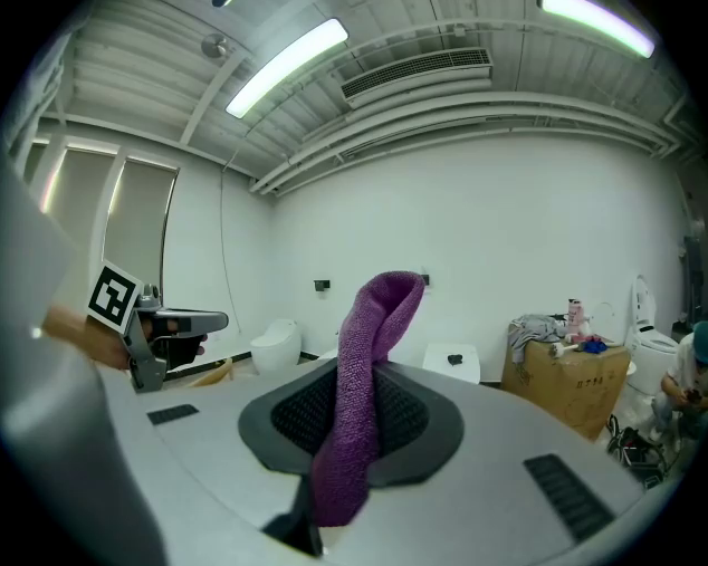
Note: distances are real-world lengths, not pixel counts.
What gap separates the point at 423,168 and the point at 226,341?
10.725 feet

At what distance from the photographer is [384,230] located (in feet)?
5.62

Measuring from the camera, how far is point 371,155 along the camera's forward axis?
165.1cm

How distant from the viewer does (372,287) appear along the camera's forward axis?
0.359 ft

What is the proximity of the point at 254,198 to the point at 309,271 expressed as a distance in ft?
5.30

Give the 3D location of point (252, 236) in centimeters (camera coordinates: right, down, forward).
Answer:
(-159.4, -73.7, 236.6)

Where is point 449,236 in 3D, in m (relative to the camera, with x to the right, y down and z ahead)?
(0.883, -0.433, 1.401)

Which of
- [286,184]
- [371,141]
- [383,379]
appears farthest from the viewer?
[286,184]

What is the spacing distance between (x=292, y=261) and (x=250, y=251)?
69.1 centimetres

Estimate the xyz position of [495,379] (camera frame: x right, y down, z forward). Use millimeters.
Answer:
(1328, 911, 1179)

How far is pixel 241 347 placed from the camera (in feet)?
7.04

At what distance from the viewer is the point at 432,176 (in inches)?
56.58

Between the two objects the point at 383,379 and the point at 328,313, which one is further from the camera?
the point at 328,313

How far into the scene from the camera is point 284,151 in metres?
1.86

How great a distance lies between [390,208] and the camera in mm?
1674

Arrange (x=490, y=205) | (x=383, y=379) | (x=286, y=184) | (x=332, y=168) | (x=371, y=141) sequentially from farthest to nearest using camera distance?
1. (x=286, y=184)
2. (x=332, y=168)
3. (x=371, y=141)
4. (x=490, y=205)
5. (x=383, y=379)

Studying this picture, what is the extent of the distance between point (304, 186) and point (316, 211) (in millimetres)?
555

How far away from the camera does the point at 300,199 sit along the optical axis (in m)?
2.33

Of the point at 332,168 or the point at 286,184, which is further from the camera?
the point at 286,184

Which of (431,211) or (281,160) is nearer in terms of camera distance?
(431,211)

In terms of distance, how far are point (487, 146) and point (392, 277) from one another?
2148 mm

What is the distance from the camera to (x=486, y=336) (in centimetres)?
124.9

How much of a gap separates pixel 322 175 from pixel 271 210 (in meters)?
1.19
